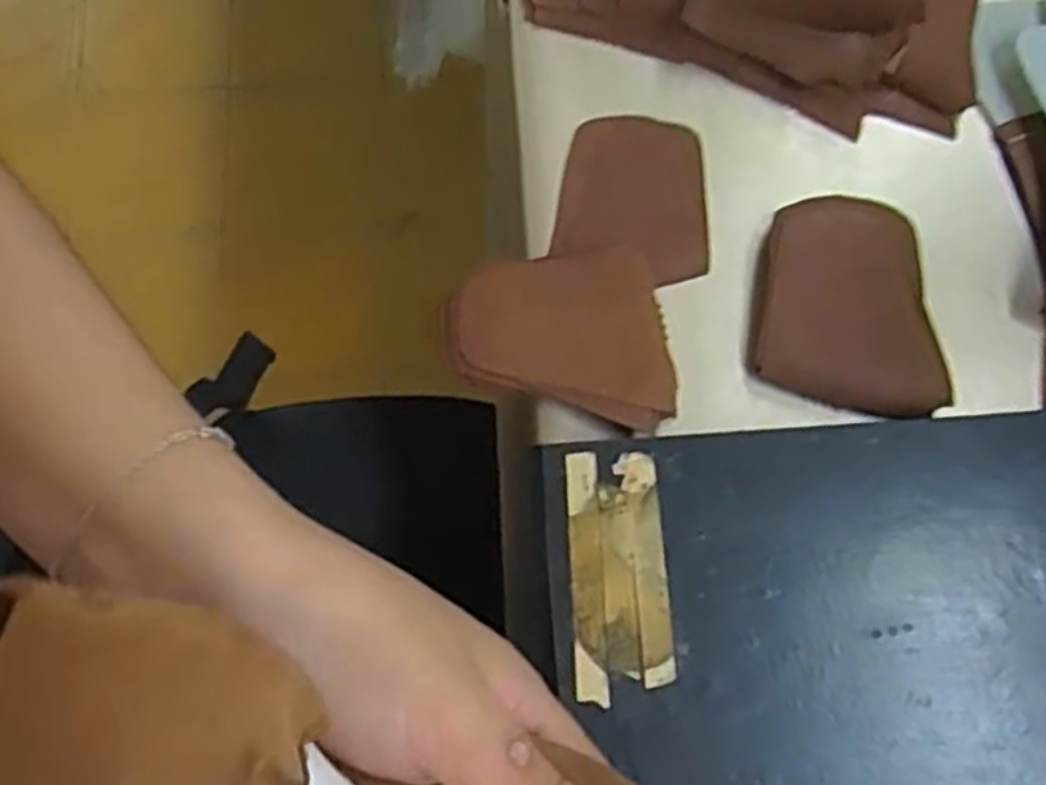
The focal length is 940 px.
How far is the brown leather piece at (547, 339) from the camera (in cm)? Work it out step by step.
Endpoints: (446, 336), (666, 337)
Physical size ~ 8.2 cm
Apparent size = sqrt((666 - 446)**2 + (337 - 336)**2) = 220 px
Depth = focal length * physical size / apparent size = 940 * 8.2 / 220 = 35.0 cm
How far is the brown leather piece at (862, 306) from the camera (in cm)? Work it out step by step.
Endpoints: (853, 197), (854, 412)
Physical size ~ 8.2 cm
Apparent size = sqrt((854 - 853)**2 + (412 - 197)**2) = 215 px
Depth = focal length * physical size / apparent size = 940 * 8.2 / 215 = 35.9 cm
